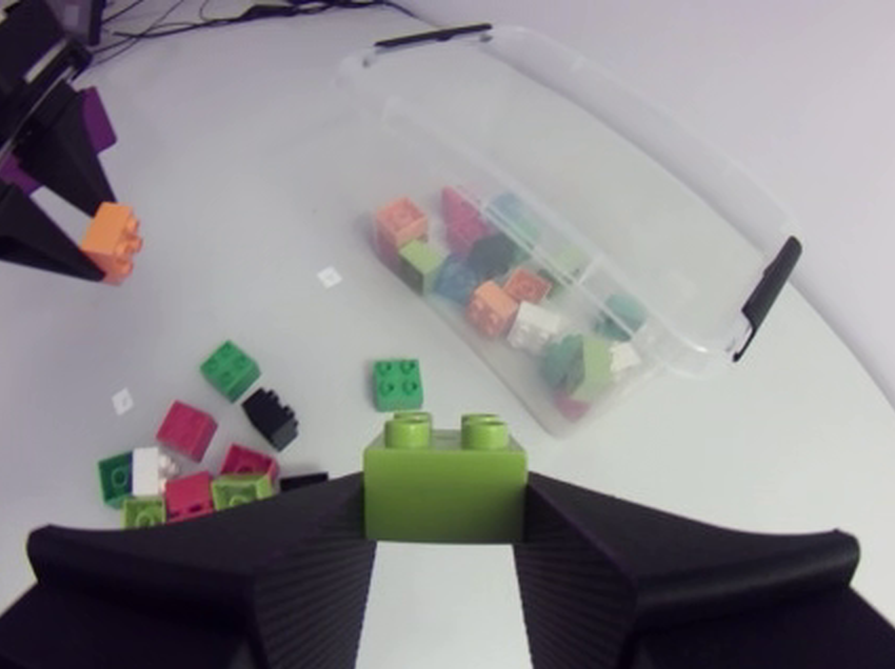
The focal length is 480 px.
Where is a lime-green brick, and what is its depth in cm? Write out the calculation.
Position in the image: (445, 482)
Edges: (362, 474), (526, 481)
Apparent size = √((526 − 362)² + (481 − 474)²) = 164 px
Actual size ≈ 3.7 cm
Distance = focal length × actual size ÷ apparent size = 480 × 3.7 ÷ 164 = 10.8 cm
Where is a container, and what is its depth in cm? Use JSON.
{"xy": [649, 200], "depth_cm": 33.4}
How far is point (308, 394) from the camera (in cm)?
33.2
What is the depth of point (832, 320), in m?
0.480
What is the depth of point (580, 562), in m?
0.063
